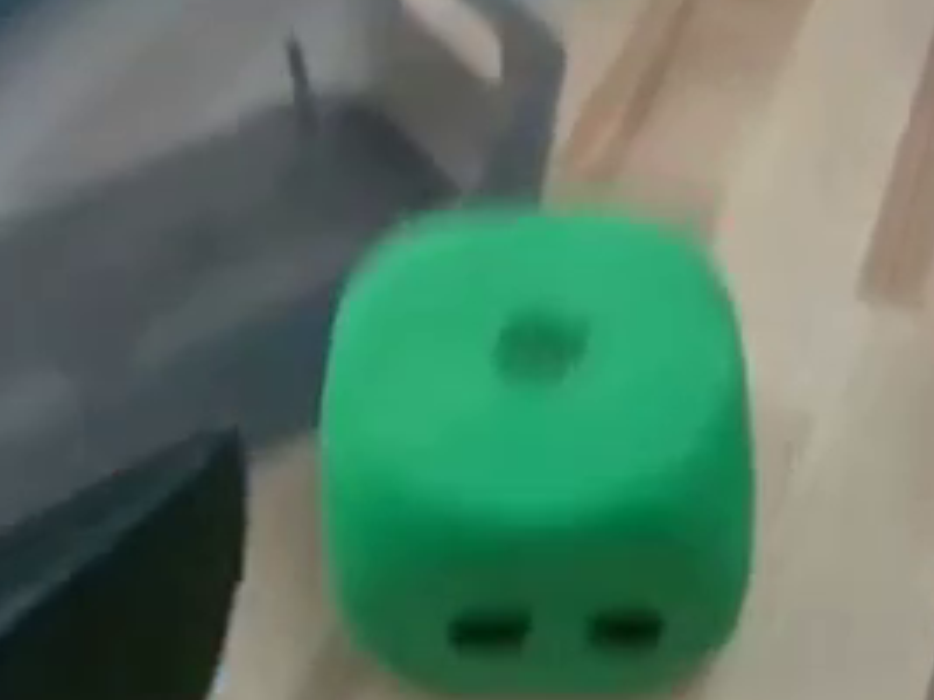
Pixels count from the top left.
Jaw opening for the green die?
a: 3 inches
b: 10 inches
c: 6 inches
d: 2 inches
a
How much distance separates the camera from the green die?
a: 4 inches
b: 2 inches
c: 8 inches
c
